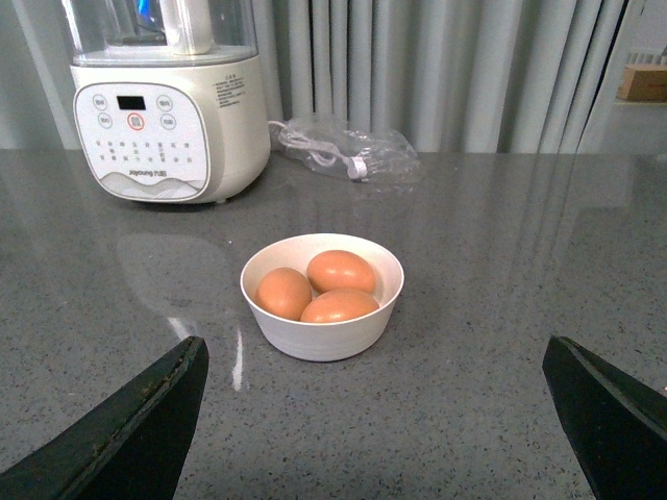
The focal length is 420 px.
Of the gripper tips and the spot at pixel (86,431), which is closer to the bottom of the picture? The spot at pixel (86,431).
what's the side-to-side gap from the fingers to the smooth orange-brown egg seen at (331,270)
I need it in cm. Left: 1.1 centimetres.
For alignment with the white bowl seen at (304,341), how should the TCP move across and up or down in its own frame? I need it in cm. Left: 2.8 centimetres and down: 11.3 centimetres.
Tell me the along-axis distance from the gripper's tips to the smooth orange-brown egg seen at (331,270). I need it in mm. 201 millimetres.
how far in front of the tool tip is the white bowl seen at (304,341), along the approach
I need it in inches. 5.1 inches.
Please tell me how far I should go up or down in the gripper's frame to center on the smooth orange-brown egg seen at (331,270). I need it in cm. Down: 10.4 centimetres.
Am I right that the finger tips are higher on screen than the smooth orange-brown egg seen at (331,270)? No.
